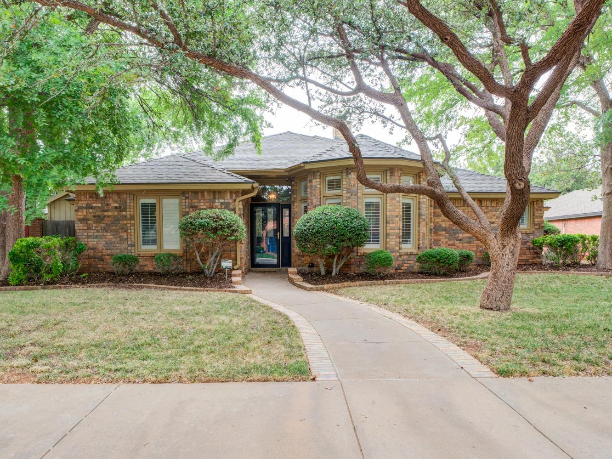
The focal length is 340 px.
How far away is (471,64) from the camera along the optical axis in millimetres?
4640

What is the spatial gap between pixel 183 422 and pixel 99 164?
763 cm

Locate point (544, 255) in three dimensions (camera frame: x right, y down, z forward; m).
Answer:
(8.37, 0.91, 12.18)

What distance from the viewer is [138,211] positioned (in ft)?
32.7

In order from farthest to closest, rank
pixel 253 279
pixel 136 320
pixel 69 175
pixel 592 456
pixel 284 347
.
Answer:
pixel 253 279 > pixel 69 175 > pixel 136 320 > pixel 284 347 > pixel 592 456

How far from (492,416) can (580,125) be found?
601 inches

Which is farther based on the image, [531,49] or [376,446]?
[531,49]

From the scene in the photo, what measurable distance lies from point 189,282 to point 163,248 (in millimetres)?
2162

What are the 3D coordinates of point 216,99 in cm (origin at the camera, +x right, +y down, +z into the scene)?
(-216, -313, 806)

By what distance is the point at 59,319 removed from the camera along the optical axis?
5.07 metres

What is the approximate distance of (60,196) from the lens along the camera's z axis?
13524 mm

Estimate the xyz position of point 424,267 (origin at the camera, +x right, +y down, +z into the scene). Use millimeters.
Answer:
(3371, 1079, 9788)

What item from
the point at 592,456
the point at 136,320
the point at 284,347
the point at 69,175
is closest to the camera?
the point at 592,456

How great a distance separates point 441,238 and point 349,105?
21.1ft

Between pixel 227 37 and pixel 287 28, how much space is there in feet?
3.73

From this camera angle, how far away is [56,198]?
13.5 meters

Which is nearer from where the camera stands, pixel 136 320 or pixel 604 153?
pixel 136 320

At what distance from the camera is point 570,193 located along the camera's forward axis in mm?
24413

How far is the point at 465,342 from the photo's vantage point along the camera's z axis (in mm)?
4255

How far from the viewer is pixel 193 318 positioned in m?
5.23

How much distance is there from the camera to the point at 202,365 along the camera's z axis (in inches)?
132

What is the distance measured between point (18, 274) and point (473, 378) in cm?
979

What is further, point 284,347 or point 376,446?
point 284,347
